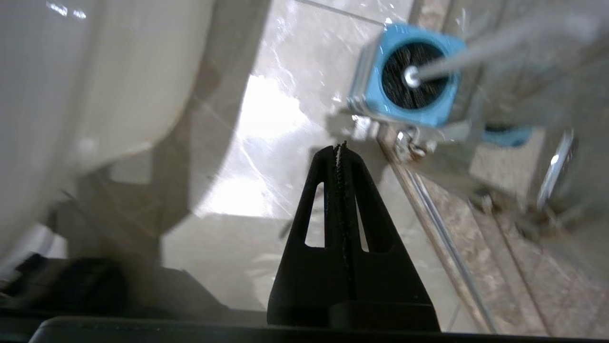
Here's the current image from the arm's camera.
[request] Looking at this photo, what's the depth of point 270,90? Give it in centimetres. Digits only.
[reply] 52
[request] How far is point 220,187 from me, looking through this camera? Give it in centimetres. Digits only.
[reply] 55
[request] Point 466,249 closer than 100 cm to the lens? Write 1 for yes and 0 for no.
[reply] 1
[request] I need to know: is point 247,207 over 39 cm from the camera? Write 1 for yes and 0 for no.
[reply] 1
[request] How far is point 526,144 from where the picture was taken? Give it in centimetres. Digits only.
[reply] 24
